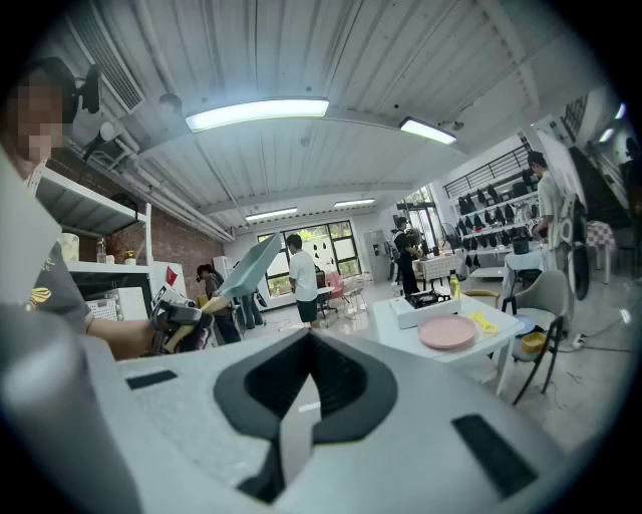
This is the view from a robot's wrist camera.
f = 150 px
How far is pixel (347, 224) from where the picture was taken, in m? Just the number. 5.08
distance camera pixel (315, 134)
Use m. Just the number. 1.85
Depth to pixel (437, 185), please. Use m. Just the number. 5.70
